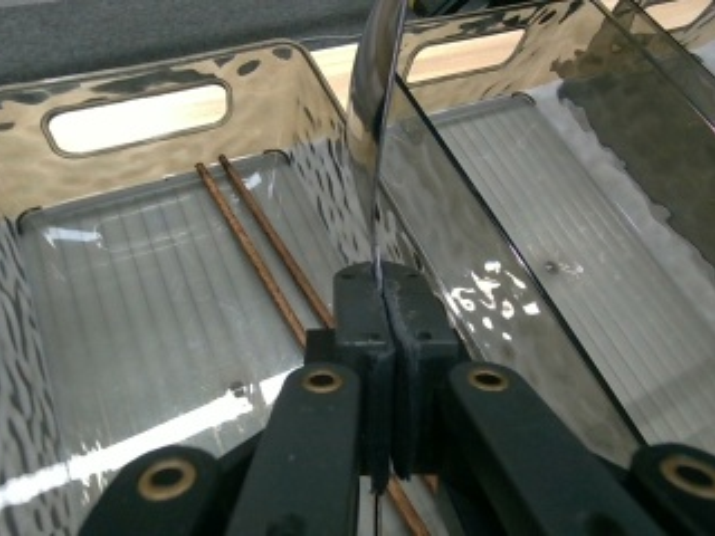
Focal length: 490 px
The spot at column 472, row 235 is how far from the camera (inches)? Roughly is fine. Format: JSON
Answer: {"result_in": 8}
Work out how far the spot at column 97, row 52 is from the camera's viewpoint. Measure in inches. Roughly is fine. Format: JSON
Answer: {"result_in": 45}
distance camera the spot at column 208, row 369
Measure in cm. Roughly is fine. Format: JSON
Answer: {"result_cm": 22}
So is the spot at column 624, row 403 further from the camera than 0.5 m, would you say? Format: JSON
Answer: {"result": false}
